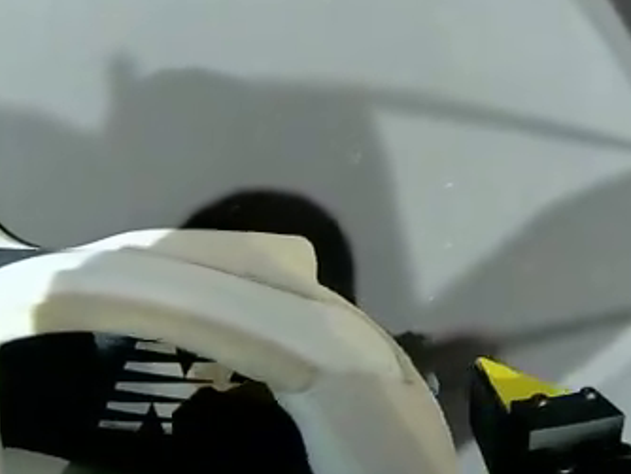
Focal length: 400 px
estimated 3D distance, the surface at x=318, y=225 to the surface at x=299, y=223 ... 0.8 centimetres
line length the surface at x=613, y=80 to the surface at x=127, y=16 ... 27.5 centimetres
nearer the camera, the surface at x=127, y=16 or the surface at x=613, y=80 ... the surface at x=127, y=16
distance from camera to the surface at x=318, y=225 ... 15.7 centimetres
